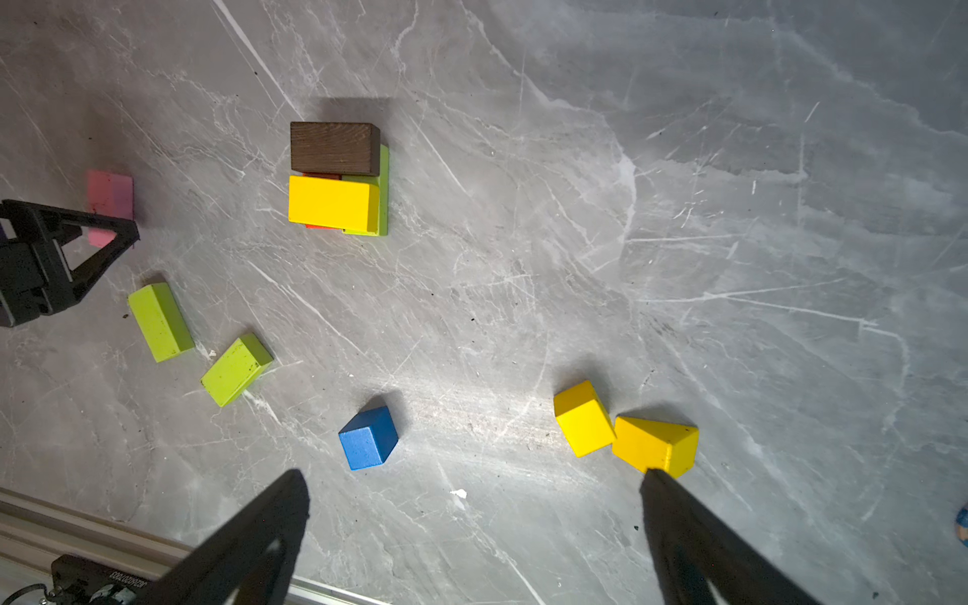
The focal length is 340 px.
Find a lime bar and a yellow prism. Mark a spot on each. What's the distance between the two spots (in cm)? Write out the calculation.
Lime bar: at (246, 358), depth ≈ 28.2 cm
Yellow prism: at (327, 202), depth ≈ 23.2 cm
Gap in the image plane ≈ 14.0 cm
Depth gap = 28.2 − 23.2 = 5.0 cm
Total distance = √(gap in the image plane² + depth gap²) = √(14.0² + 5.0²) = 14.9 cm
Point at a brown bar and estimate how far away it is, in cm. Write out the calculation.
Pixel: (338, 147)
Opposite edges: (291, 147), (379, 149)
Span in pixels = √((379 − 291)² + (149 − 147)²) = 88 px
Real span ≈ 6.2 cm
Distance from the camera = focal length × real span / span in pixels = 340 × 6.2 / 88 = 24.0 cm
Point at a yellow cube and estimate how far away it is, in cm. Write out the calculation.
Pixel: (583, 421)
Opposite edges: (562, 429), (603, 409)
Span in pixels = √((603 − 562)² + (429 − 409)²) = 46 px
Real span ≈ 3.0 cm
Distance from the camera = focal length × real span / span in pixels = 340 × 3.0 / 46 = 22.2 cm
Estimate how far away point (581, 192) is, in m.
0.230
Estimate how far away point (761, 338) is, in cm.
22.3
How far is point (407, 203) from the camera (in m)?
0.253
